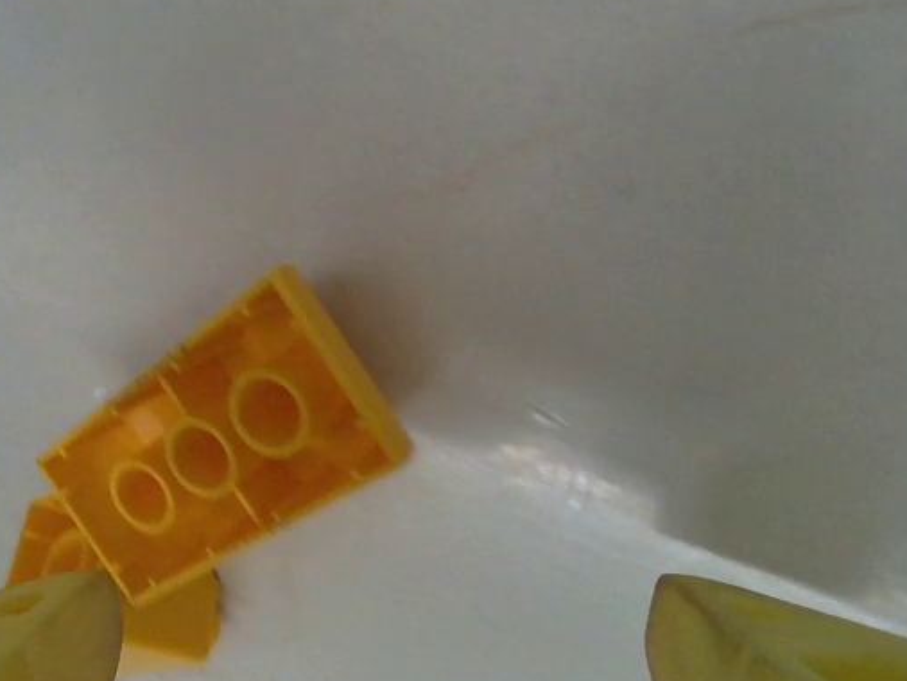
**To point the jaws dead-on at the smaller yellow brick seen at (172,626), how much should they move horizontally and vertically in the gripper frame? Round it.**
left: 4 centimetres, down: 3 centimetres

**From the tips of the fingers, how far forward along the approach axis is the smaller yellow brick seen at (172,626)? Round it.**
about 3 centimetres

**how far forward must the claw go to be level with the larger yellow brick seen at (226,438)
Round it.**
about 2 centimetres

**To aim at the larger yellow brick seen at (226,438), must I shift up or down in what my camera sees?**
up

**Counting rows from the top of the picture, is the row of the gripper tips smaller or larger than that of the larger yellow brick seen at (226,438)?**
larger

